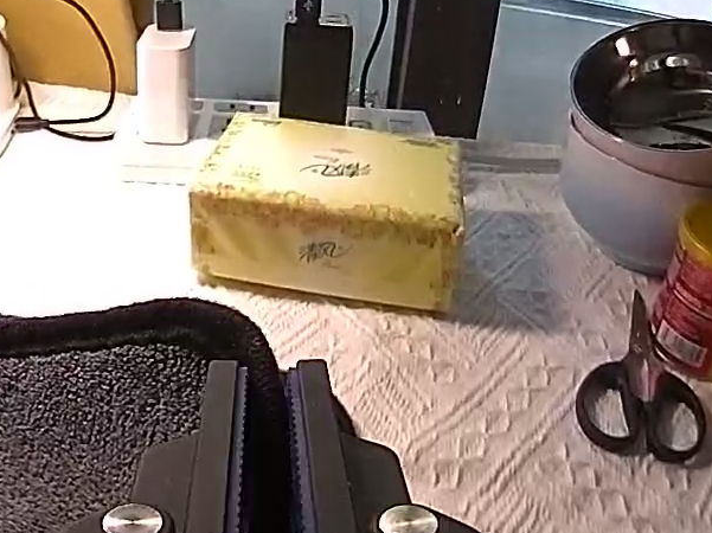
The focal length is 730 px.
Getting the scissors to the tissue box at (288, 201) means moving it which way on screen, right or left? left
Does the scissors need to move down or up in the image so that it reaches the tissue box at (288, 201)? up
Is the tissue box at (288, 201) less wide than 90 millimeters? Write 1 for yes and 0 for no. 0
